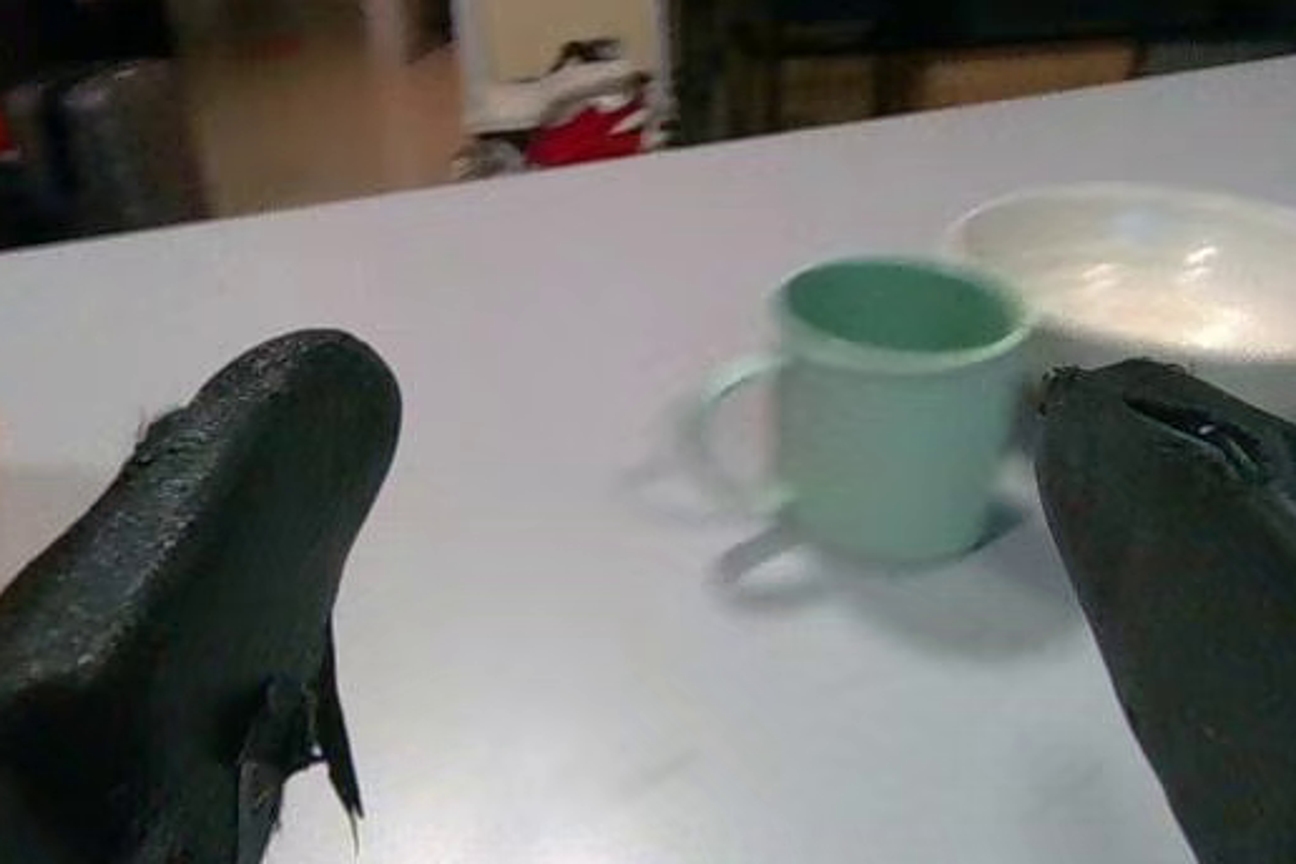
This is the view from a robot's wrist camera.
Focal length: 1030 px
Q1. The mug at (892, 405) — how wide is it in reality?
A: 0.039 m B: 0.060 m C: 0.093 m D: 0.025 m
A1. C

